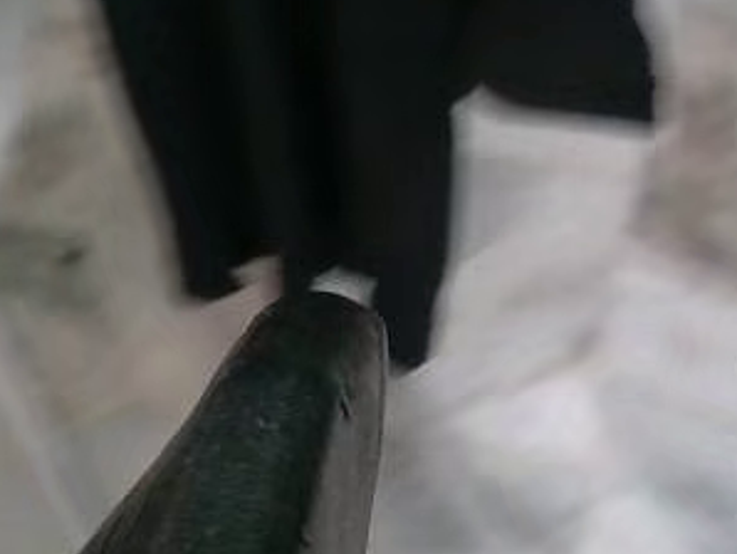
What distance separates point [688, 199] from the camera?
a. 174 mm
b. 309 mm
c. 549 mm
d. 978 mm
Answer: d.
Quick one: depth of point [253, 340]?
a. 84 mm
b. 23 mm
c. 35 mm
d. 54 mm
Answer: a.
What depth would a depth sensor at the camera report for point [468, 431]?
a. 3644 mm
b. 866 mm
c. 1776 mm
Answer: b.
For this image, determine the depth of point [377, 372].
a. 96 mm
b. 203 mm
c. 66 mm
d. 140 mm
Answer: a.
Find the distance between point [654, 352] and the camera.
a. 521 mm
b. 884 mm
Answer: b.
Distance from point [528, 424] to point [377, 372]?
a. 188 mm
b. 384 mm
c. 92 mm
d. 786 mm
Answer: d.
